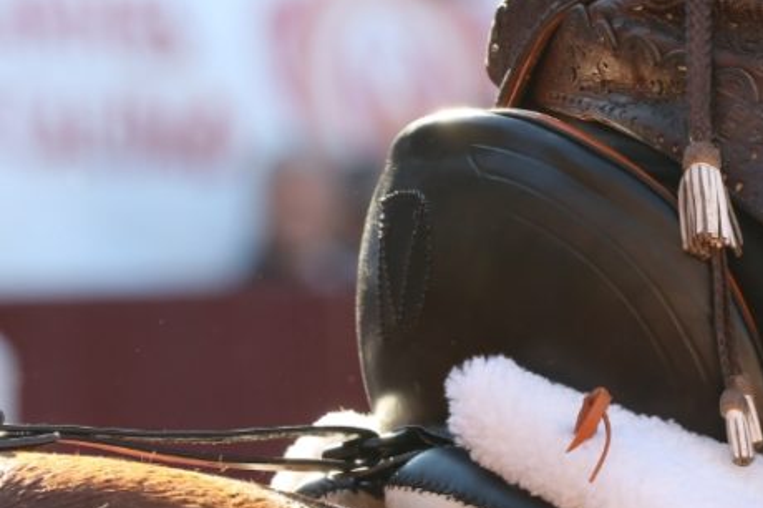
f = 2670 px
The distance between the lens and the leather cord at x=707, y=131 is one hundred forty-four centimetres.
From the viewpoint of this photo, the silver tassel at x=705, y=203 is one hundred forty centimetres away.
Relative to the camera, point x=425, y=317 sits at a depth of one hundred forty-five centimetres.
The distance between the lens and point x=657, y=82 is one hundred forty-eight centimetres.
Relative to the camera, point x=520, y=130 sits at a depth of one hundred forty-five centimetres.
